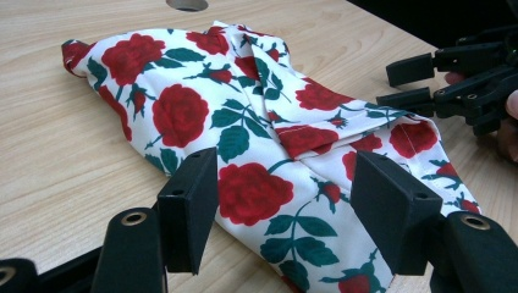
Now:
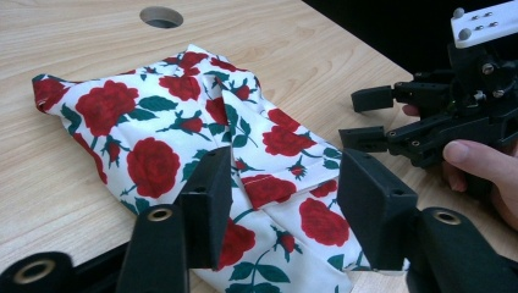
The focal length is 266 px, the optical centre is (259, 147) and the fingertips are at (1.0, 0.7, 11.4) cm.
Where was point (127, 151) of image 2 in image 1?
[153, 100]
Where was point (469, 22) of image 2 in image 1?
out of view
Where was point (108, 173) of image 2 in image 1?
[132, 127]
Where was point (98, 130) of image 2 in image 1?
[123, 78]
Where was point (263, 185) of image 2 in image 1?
[300, 134]
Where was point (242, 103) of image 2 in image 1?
[273, 60]
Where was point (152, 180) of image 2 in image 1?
[178, 128]
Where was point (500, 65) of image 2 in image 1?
out of view
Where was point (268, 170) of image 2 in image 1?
[304, 121]
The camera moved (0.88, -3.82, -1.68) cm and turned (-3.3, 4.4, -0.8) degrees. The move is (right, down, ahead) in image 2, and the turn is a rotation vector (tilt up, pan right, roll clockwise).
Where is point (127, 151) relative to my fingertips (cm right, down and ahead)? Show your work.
Same point in image 1: (153, 100)
Lens distortion: small
Corrected for the turn = (153, 100) rotated by (3.3, -4.4, 0.8) degrees = (128, 80)
Shift in y = 80 - 151 = -71 px
Pixels from centre = 80 - 147 = -67 px
Depth = (focal length × move down - pixels from centre × move ahead) / shift = (266 × (-3.82) - (-67) × (-1.68)) / (-71) = (-1016.12 - 112.56) / (-71) = -1128.68 / (-71) = 15.9 cm
Right of the camera = (x - centre x) × depth / focal length = (127 - 259) × 15.9 / 266 = -7.9 cm
Down from the camera = (y - centre y) × depth / focal length = (151 - 147) × 15.9 / 266 = 0.2 cm
Offset = (right, down, depth) - fingertips = (-7.9, 0.2, 15.9) - (1.0, 0.7, 11.4) = (-8.9, -0.5, 4.5) cm
Between the fingers? no
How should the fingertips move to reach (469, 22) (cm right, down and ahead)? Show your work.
Same point in image 1: out of view, so can't triangulate
Depth ≈ 18.7 cm
Right of the camera ≈ 15.0 cm
Down from the camera ≈ -8.9 cm
Offset = (right, down, depth) - fingertips = (15.0, -8.9, 18.7) - (1.0, 0.7, 11.4) = (14.0, -9.6, 7.3) cm
Between the fingers? no
